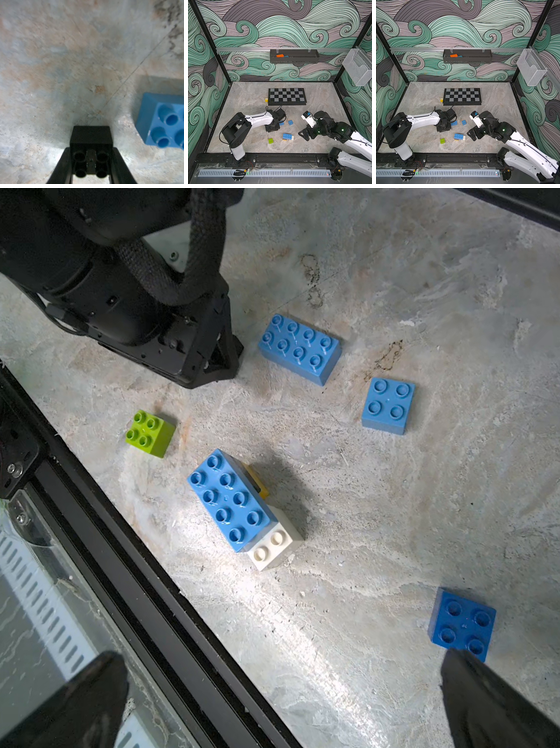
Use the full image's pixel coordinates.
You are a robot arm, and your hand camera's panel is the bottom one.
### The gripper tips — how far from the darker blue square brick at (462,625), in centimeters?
Roughly 16.7 centimeters

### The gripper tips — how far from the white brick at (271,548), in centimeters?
Roughly 13.5 centimeters

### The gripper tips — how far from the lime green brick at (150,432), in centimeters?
Roughly 24.3 centimeters

